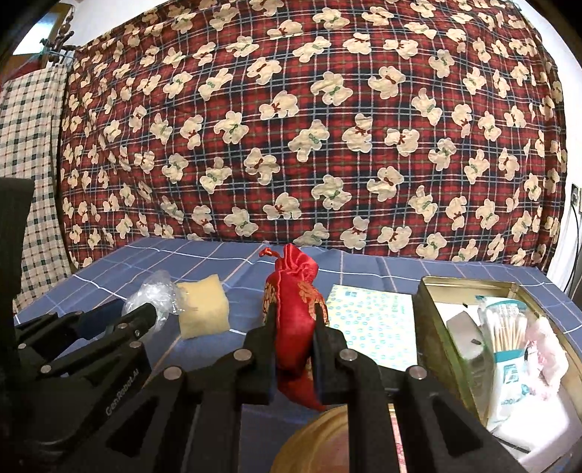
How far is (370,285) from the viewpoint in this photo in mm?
346

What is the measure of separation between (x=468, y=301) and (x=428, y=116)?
1.146 ft

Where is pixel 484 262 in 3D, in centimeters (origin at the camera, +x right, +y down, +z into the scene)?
(48.4, 5.5, 42.0)

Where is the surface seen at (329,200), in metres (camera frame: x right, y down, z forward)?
(0.074, -0.070, 0.443)

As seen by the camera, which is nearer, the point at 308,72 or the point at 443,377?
the point at 443,377

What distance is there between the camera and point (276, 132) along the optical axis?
40.3cm

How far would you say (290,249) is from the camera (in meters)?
0.17

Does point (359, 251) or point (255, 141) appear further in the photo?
point (359, 251)

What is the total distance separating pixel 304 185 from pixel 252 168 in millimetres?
109

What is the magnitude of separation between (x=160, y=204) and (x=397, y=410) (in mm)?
610

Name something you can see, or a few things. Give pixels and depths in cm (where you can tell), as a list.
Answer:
- round wooden lid (327,442): 8.2 cm
- open metal tin (431,293)
- patterned tissue pack (375,322): 17.7 cm
- red bear-print blanket (308,125): 39.1 cm
- yellow sponge block (204,311): 22.6 cm

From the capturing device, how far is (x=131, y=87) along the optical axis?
40.1 centimetres

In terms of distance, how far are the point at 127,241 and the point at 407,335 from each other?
76.1 cm

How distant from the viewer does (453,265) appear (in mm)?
415

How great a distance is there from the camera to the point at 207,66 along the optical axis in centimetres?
38.4

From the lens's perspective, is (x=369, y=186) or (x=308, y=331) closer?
(x=308, y=331)

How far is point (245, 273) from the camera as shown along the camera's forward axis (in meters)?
0.37

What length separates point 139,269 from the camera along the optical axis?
1.226ft
